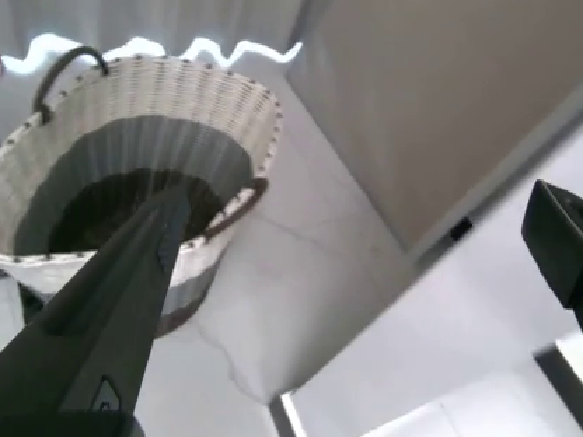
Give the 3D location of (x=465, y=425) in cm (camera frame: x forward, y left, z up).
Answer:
(109.3, -42.8, -50.7)

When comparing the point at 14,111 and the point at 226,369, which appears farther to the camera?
the point at 14,111

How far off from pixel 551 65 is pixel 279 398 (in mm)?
943

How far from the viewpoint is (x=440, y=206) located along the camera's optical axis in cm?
124.4

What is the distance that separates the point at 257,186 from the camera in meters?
0.69

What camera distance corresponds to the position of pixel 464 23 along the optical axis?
1.09m

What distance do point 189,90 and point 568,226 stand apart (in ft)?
2.70

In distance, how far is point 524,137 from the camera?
102.4 centimetres

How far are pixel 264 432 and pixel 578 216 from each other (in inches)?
36.27

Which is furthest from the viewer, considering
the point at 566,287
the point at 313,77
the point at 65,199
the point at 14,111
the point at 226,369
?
the point at 313,77

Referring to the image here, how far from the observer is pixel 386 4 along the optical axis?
50.08 inches

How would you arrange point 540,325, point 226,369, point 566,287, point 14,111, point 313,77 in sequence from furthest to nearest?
point 313,77 → point 14,111 → point 226,369 → point 540,325 → point 566,287

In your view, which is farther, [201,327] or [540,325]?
[201,327]

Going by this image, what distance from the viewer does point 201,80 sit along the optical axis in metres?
0.88

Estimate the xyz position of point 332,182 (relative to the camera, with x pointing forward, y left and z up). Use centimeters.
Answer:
(141.6, -13.0, 11.1)

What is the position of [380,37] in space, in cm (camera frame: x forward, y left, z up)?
(130.9, -26.2, 53.3)

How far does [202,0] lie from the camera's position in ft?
4.39

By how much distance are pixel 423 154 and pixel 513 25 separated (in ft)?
1.29

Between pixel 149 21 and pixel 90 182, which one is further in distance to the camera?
pixel 149 21

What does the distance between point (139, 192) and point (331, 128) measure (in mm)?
721

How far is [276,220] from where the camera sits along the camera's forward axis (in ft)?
4.15

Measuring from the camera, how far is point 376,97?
1.35 metres

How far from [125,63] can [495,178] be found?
34.39 inches
